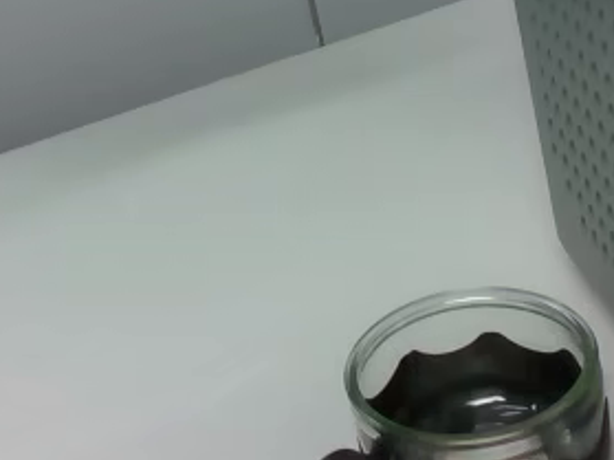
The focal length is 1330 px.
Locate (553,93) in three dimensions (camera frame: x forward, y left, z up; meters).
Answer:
(0.457, -0.083, 0.046)

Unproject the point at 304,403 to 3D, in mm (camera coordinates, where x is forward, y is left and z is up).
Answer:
(480, 1, -62)

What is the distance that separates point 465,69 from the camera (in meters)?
0.689

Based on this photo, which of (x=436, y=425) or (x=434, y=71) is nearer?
(x=436, y=425)

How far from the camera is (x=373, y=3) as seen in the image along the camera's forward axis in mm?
841

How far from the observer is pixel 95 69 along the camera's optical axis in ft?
2.721

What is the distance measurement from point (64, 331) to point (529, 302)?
0.714 feet

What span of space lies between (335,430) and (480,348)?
0.207 feet

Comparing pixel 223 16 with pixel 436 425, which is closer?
pixel 436 425

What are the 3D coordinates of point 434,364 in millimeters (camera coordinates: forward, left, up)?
(436, -41, -43)

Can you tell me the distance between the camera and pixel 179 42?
0.830 meters

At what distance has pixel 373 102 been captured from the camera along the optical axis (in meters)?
0.680

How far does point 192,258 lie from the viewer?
587mm

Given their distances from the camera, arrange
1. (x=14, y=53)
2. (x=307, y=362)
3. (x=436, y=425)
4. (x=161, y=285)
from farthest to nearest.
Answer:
(x=14, y=53) → (x=161, y=285) → (x=307, y=362) → (x=436, y=425)

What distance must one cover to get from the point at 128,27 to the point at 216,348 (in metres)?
0.352

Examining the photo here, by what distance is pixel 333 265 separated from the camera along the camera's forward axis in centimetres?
55.6

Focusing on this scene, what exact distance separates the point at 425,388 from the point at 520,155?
19.2 centimetres

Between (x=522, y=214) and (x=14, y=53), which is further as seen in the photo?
(x=14, y=53)

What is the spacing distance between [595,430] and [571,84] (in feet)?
0.372

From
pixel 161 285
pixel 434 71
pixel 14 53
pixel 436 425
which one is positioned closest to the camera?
pixel 436 425

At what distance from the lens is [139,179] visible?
66.6 cm

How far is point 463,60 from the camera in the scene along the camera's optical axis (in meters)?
0.700

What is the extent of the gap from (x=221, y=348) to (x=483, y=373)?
0.124 meters
